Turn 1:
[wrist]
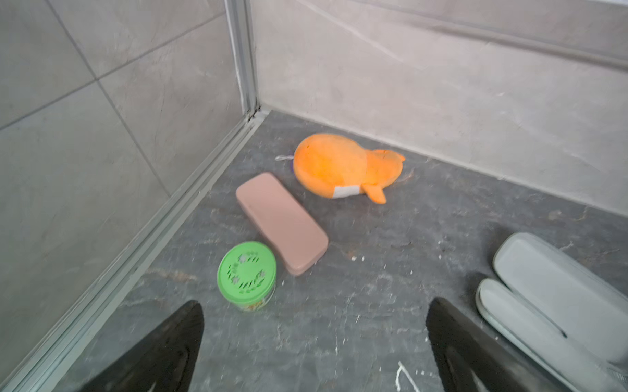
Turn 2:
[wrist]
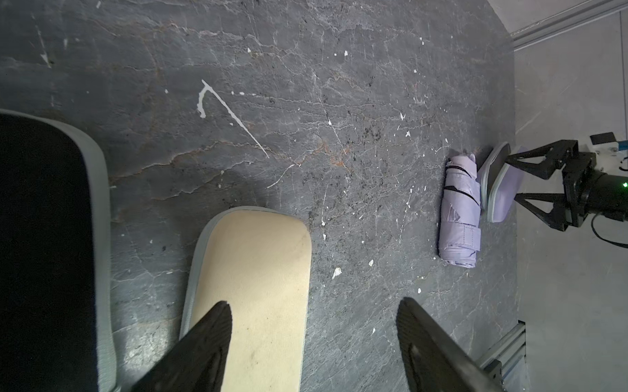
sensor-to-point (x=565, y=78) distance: 576 mm.
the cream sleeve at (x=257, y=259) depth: 138 mm.
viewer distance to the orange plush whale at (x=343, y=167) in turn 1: 355 mm.
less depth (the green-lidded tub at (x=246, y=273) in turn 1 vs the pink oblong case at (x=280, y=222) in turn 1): The green-lidded tub.
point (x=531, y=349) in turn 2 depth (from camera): 607 mm.
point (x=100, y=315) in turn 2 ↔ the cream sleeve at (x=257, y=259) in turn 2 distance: 74 mm.
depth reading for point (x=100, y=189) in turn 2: 113 mm.
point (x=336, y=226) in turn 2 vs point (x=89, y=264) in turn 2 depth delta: 131 mm.
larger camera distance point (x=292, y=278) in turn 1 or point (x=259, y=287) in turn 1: Point (x=292, y=278) in turn 1.
